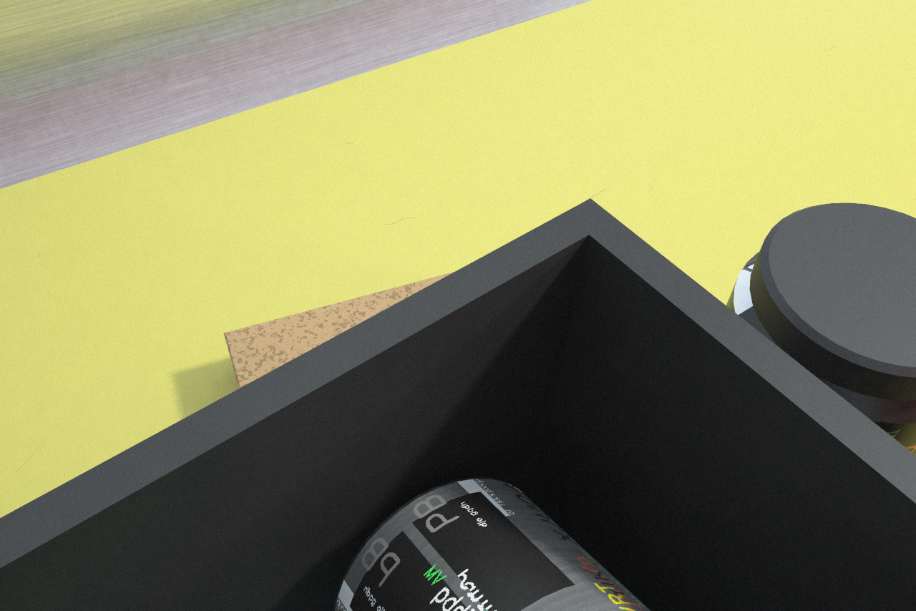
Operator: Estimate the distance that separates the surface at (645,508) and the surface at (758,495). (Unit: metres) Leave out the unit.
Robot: 0.050
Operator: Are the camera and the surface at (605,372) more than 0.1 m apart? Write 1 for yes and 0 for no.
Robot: 1
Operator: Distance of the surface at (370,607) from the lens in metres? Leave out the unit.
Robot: 0.203
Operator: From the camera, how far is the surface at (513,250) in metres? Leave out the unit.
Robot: 0.200
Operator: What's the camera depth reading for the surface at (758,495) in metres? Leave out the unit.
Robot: 0.198
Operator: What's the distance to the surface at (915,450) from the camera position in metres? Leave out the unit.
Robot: 0.260
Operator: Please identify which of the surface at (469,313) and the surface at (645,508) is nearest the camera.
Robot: surface at (469,313)
